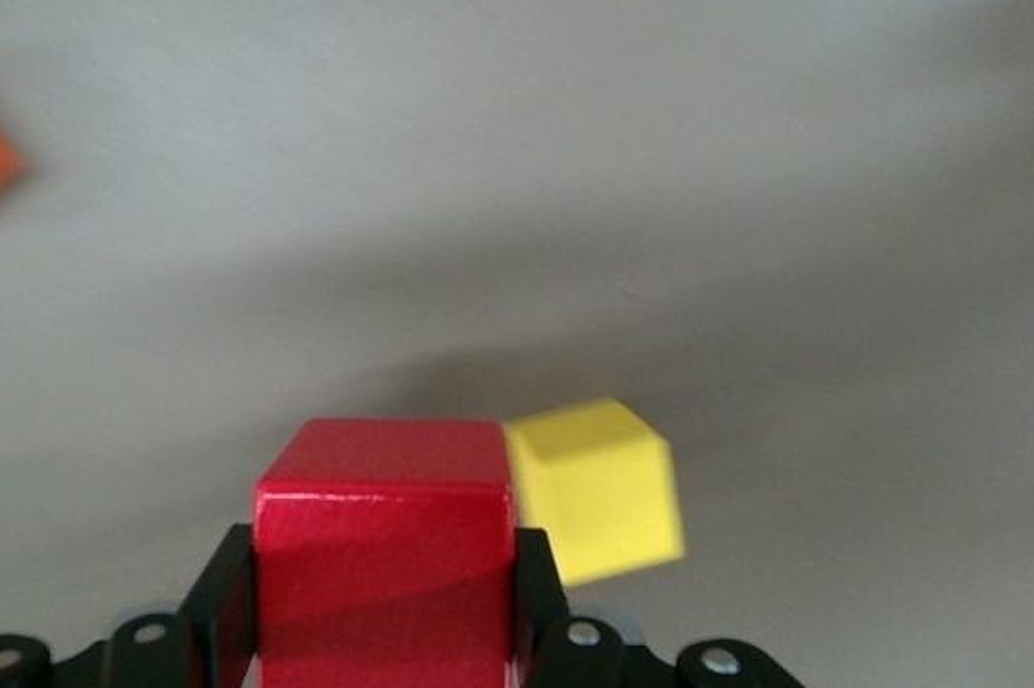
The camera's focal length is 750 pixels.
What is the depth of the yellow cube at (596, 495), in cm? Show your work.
Actual size: about 6.6 cm
Edge pixels: (577, 407), (614, 575)
Apparent size = sqrt((614 - 577)^2 + (575 - 407)^2) = 172 px
Depth = focal length * actual size / apparent size = 750 * 6.6 / 172 = 28.8 cm
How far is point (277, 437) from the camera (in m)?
0.304
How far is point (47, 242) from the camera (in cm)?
28.1
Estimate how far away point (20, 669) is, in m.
0.103
